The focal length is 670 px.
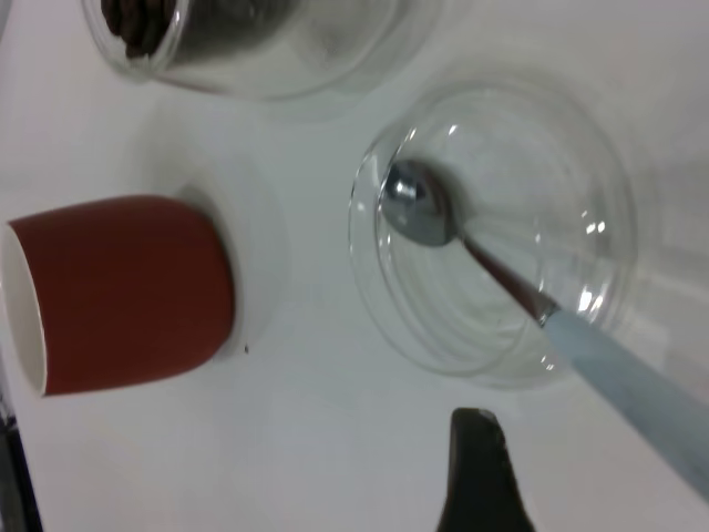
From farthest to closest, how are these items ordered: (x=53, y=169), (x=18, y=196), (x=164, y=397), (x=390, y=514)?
(x=18, y=196)
(x=53, y=169)
(x=164, y=397)
(x=390, y=514)

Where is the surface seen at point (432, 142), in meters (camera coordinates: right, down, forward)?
(0.026, -0.040, 0.208)

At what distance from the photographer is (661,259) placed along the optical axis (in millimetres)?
158

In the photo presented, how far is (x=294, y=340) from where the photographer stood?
29.4 cm

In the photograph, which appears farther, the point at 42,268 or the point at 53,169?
the point at 53,169

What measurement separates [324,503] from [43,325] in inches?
5.50

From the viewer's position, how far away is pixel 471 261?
20.3 cm

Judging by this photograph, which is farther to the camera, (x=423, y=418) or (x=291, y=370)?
(x=291, y=370)

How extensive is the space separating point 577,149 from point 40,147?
49.3cm

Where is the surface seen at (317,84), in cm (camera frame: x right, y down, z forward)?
(-1.2, -6.9, 24.9)

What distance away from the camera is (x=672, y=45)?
0.149 meters

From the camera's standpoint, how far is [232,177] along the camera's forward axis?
31.1 cm

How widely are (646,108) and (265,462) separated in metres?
0.248

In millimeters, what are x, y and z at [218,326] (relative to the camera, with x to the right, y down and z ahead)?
(-62, 26, 323)

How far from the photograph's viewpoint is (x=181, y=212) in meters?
0.324

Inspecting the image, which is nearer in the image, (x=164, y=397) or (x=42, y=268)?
(x=42, y=268)

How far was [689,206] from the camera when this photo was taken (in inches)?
5.95

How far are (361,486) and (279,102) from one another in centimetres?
15.7

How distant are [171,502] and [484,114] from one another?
36.3 cm

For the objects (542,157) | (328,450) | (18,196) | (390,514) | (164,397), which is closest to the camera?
(542,157)

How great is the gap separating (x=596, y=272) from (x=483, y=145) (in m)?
0.049

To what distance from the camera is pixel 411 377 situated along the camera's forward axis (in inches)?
9.26

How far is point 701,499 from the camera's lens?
15.9cm
